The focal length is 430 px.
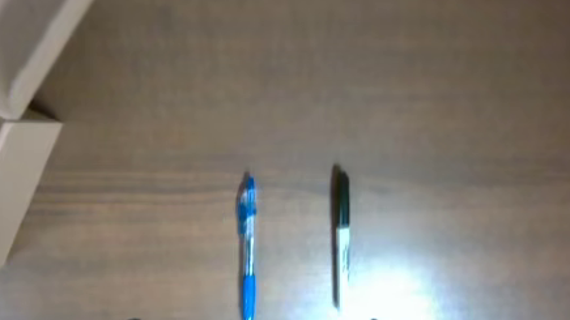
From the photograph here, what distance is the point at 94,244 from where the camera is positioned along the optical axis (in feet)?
1.170

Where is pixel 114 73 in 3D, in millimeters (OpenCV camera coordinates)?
(-142, -71, 348)

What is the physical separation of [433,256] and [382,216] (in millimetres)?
69

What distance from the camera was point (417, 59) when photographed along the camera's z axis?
1.304 ft

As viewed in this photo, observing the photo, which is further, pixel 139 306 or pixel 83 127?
pixel 139 306

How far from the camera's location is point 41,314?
1.158ft

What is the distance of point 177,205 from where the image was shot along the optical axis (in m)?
0.367

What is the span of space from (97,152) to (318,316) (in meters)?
0.253

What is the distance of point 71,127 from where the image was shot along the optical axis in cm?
34.5

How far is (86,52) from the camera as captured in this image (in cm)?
34.2

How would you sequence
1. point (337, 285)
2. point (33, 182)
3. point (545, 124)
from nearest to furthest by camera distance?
1. point (33, 182)
2. point (337, 285)
3. point (545, 124)

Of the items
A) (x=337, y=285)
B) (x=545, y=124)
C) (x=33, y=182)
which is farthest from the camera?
(x=545, y=124)

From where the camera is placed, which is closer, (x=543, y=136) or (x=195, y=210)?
(x=195, y=210)

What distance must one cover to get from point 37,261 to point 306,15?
316 millimetres

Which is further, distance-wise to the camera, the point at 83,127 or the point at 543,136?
the point at 543,136

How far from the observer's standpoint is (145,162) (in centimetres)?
35.9

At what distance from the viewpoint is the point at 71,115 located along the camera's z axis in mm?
344

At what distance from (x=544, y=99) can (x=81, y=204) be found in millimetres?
441

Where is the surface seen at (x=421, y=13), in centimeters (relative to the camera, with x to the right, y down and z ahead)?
(12.1, -13.0, 39.4)

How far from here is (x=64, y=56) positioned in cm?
33.9

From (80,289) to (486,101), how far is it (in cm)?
41.2

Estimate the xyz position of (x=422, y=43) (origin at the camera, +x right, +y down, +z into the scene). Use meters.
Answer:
(0.124, -0.104, 0.397)

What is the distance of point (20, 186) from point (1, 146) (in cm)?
6.8
